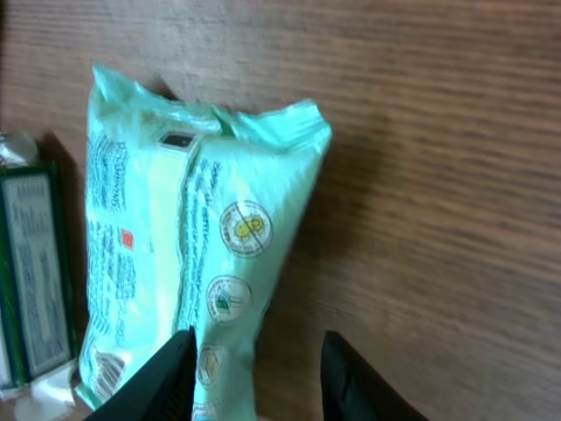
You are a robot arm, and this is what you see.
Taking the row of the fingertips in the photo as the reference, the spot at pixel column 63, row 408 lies below it.
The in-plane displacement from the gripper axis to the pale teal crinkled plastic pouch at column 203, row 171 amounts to 1.3 cm left and 4.1 cm up.
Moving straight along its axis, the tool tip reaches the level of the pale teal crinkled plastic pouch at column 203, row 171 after 1.7 cm.
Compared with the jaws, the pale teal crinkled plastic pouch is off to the left.
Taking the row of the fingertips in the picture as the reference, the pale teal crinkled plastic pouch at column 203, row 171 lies above it.
